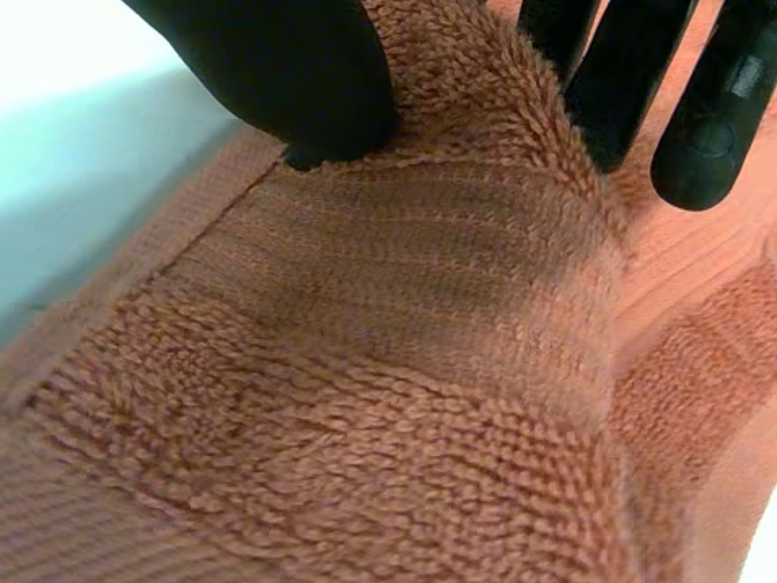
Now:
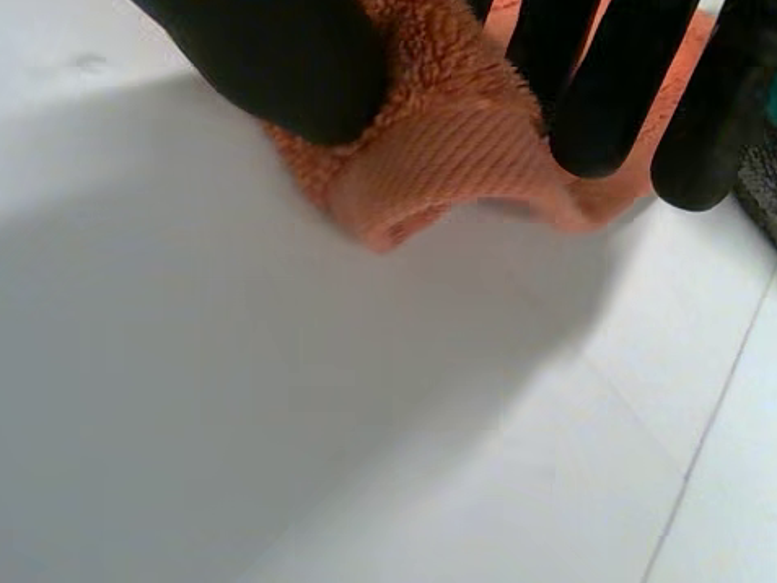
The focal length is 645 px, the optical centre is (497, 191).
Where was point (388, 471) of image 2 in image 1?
out of view
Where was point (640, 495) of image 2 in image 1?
out of view
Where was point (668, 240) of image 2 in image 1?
out of view
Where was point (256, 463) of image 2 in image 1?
out of view
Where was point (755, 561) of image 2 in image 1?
out of view
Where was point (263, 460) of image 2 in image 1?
out of view
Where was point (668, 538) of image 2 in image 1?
out of view
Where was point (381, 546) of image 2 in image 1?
out of view
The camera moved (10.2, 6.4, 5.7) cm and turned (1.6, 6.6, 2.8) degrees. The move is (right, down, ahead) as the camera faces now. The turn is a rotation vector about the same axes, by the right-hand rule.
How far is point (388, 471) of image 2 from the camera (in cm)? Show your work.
Same point in image 1: out of view, so can't triangulate
Depth ≈ 10.5 cm
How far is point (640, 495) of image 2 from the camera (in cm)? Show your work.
Same point in image 1: out of view, so can't triangulate
Depth ≈ 13.1 cm
